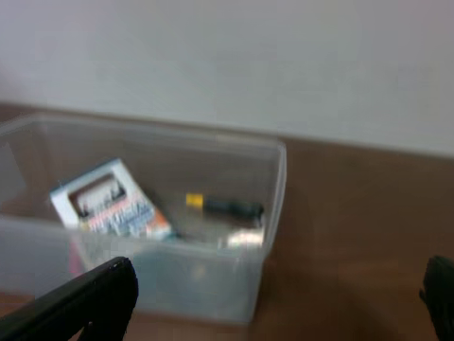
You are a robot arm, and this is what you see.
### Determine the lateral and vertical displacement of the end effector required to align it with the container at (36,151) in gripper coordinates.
left by 28.2 centimetres, down by 5.8 centimetres

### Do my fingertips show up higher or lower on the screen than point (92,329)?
higher

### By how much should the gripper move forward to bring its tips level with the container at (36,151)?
26.0 centimetres

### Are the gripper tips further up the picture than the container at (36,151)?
no

